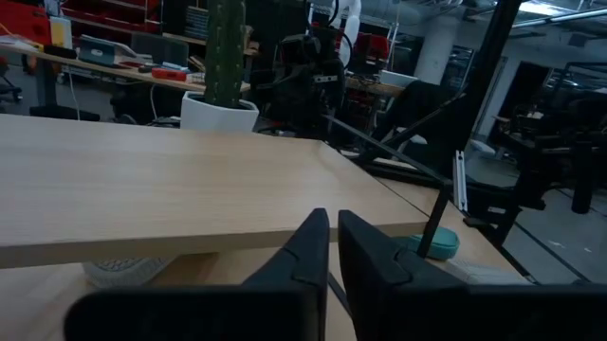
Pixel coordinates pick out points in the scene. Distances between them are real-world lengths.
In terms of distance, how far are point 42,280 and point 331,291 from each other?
29.7 centimetres

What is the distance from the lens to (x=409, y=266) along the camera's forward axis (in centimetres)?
6.5

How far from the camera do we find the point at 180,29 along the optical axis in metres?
4.844

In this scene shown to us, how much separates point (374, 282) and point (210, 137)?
1.006ft

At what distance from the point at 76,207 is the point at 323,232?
0.163 m

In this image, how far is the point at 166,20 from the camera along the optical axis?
4.759m

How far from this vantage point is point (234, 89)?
55.6 cm

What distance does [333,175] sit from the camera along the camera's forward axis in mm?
319

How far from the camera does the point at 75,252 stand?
14.8 centimetres

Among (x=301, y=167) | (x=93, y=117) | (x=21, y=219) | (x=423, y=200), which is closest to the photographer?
(x=21, y=219)

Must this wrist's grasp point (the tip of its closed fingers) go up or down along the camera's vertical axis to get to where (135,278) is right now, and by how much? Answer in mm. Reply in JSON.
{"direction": "down", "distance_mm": 84}

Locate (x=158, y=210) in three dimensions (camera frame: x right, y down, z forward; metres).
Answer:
(-0.093, 0.024, 0.193)

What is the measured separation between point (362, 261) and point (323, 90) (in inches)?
21.47

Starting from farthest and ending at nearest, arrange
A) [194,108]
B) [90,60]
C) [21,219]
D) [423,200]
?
[90,60] → [423,200] → [194,108] → [21,219]

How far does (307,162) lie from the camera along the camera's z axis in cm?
34.3

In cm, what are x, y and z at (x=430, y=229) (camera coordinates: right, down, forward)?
(10.1, 4.6, 24.9)

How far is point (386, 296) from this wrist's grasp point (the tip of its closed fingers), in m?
0.049

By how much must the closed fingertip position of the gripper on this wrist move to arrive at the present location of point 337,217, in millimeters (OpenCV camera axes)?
(15, 15, 130)

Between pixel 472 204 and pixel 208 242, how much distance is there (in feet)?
2.876

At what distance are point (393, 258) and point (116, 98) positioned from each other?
3.126 m

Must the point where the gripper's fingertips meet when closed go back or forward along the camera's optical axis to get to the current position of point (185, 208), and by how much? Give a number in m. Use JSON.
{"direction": "forward", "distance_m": 0.096}

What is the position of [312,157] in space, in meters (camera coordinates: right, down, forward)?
(0.008, -0.018, 0.357)

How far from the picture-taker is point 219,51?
0.528m

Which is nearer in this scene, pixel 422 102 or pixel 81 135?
pixel 81 135

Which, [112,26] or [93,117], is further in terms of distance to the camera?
[112,26]

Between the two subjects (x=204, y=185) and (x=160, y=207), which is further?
(x=204, y=185)

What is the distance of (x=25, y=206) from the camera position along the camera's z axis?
16.6 centimetres
